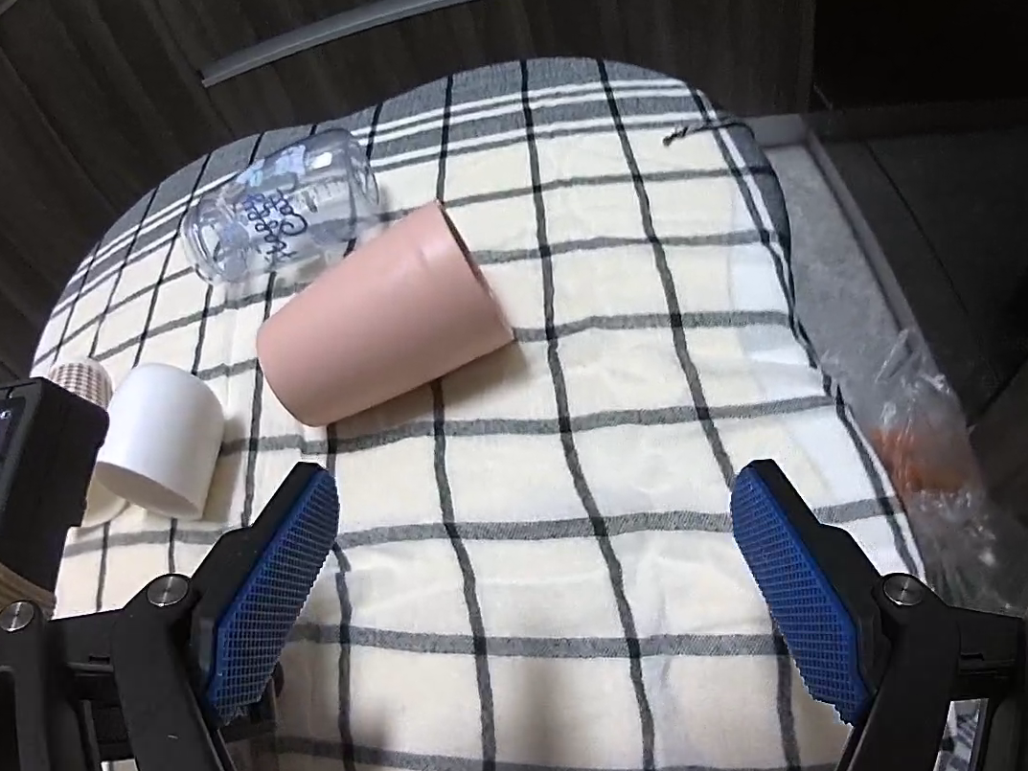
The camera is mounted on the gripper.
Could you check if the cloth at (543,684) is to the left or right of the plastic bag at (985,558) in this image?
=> Left
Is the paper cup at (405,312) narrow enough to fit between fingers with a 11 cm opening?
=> Yes
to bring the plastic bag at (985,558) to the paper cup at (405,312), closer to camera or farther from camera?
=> Closer
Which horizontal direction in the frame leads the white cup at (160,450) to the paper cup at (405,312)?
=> Right
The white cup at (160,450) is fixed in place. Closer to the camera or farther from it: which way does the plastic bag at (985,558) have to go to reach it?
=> Closer
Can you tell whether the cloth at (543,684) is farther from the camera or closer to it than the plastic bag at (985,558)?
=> Closer
